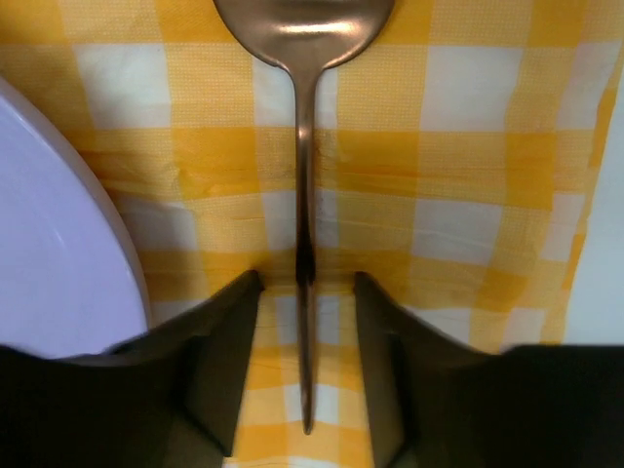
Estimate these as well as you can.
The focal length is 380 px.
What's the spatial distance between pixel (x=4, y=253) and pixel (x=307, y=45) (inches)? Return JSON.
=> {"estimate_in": 5.4}
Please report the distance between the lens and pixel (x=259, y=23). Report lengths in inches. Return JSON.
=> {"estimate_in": 4.1}
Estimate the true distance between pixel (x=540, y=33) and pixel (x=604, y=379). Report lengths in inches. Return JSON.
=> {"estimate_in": 4.2}
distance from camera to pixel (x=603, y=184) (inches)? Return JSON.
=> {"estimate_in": 5.1}
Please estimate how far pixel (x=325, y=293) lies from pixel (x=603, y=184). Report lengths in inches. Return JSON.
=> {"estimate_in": 4.1}
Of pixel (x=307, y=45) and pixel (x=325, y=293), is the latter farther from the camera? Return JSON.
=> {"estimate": true}
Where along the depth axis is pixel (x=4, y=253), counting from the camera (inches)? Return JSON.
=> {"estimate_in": 5.7}
